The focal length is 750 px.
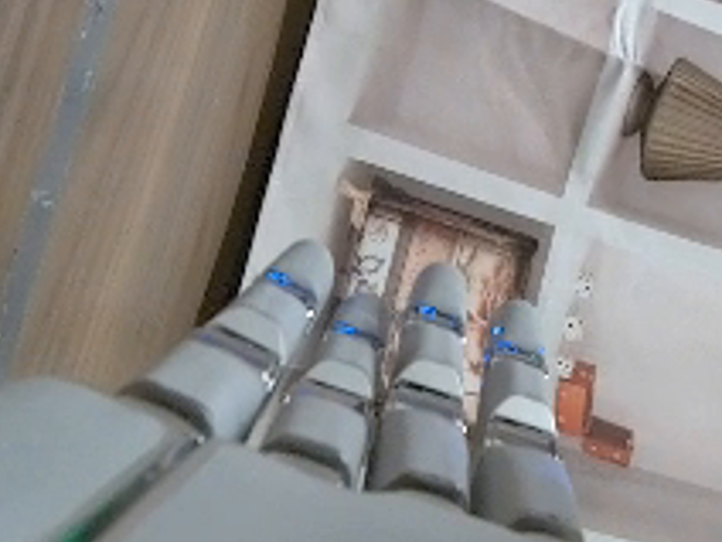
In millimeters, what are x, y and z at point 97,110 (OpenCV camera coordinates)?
(-88, -51, 300)

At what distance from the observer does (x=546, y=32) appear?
47.3 centimetres

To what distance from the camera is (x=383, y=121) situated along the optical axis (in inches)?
19.12

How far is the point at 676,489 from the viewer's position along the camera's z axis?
45.4 centimetres

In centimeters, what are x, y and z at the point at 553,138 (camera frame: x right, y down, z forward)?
(12.7, -8.1, 48.4)

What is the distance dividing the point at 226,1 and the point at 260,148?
114 mm

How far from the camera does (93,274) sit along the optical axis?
1.091ft

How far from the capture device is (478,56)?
48.1 centimetres

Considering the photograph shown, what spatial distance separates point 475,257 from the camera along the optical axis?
0.485 metres

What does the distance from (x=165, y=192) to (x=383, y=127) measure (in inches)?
6.09

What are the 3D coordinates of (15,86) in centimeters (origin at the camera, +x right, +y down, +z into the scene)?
(-9.5, -4.8, 25.0)

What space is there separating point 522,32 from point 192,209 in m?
0.223

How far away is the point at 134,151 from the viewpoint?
340 mm

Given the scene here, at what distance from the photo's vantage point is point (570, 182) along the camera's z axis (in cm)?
48.6

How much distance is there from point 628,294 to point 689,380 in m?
0.068

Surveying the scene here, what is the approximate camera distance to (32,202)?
0.902ft

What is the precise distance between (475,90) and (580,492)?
246 mm
